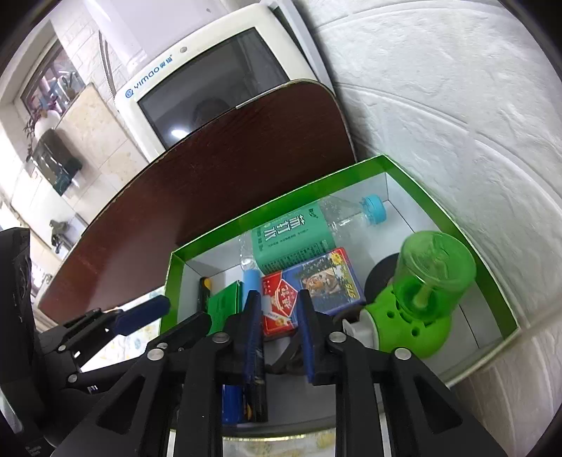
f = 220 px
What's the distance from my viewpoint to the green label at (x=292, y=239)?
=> about 190 mm
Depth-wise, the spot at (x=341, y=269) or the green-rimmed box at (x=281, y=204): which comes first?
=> the spot at (x=341, y=269)
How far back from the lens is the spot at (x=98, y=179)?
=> about 577 mm
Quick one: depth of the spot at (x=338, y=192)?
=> about 214 mm
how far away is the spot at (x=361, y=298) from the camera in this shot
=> about 147 mm
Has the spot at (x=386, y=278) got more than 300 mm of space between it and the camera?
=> no
